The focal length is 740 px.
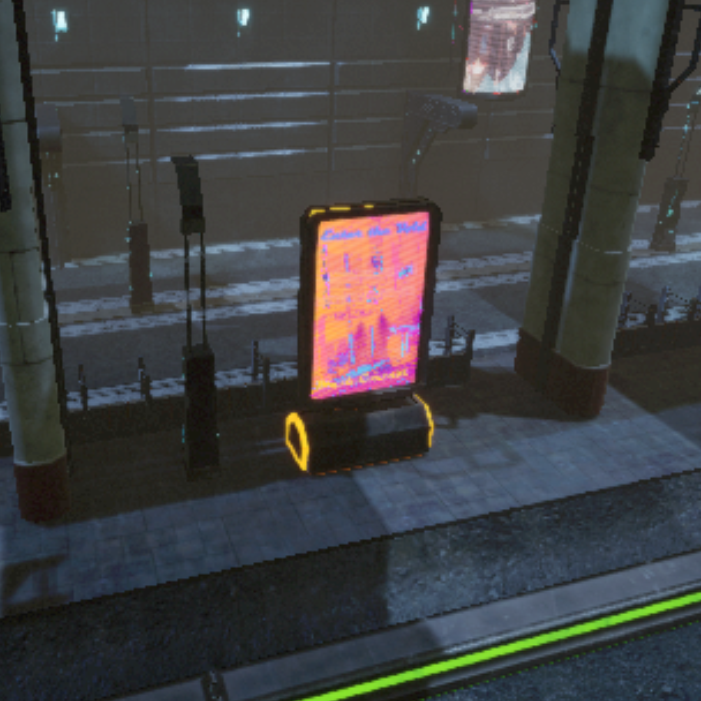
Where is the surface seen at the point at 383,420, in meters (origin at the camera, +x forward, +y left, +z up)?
(13.92, -0.51, -1.22)

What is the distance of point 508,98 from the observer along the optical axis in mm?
24875

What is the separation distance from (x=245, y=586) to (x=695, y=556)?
7368 mm

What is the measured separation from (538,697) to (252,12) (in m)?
19.3

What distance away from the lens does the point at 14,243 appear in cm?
980

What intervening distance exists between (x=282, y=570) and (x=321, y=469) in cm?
226

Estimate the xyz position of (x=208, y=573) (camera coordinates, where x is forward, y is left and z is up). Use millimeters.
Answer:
(11397, 2232, -3328)

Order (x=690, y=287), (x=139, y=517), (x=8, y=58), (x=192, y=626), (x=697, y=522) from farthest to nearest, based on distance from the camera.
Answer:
(x=690, y=287) → (x=697, y=522) → (x=139, y=517) → (x=192, y=626) → (x=8, y=58)

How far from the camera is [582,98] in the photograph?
13.9m

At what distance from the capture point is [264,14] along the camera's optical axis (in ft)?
71.8

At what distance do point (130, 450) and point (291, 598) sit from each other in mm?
4341

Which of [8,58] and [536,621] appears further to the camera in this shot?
[536,621]

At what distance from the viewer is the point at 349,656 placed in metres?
10.8

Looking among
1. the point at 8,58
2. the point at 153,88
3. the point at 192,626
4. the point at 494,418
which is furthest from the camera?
the point at 153,88

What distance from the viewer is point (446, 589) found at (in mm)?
12657

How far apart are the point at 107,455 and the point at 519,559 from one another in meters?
7.57

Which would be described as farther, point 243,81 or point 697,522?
point 243,81

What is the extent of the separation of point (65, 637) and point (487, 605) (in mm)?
6240

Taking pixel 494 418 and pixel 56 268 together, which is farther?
pixel 56 268

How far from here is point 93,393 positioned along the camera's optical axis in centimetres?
1568

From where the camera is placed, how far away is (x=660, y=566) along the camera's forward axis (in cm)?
1297

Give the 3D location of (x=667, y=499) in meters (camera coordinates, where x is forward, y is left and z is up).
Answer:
(14.59, -5.62, -2.60)

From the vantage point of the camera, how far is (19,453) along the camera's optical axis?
11.3 metres
